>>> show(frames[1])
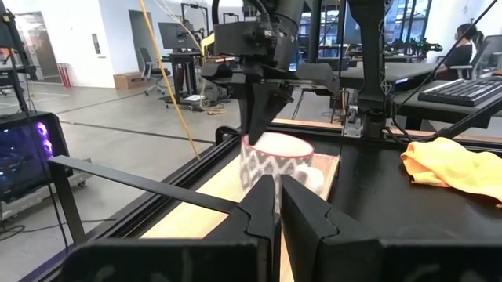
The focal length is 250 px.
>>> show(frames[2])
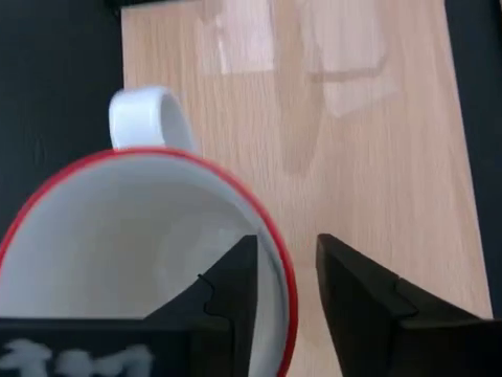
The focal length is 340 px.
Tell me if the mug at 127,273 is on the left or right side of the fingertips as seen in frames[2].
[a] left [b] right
a
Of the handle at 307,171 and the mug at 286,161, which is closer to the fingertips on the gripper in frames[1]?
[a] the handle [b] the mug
b
